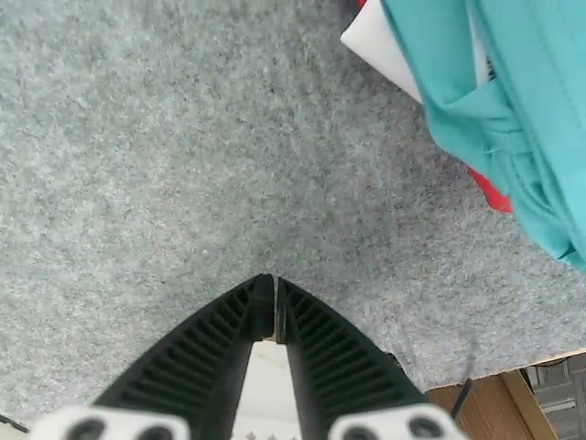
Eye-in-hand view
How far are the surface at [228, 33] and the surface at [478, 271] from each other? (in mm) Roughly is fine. Roughly 166 millimeters.
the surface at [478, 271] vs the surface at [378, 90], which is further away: The surface at [478, 271].
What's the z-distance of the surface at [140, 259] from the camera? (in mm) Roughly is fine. Roughly 222 millimeters.
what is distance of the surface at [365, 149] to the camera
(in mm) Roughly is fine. Roughly 190 millimeters.
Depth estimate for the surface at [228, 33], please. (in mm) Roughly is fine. Roughly 170 millimeters.
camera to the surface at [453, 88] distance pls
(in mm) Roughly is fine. Roughly 129 millimeters.
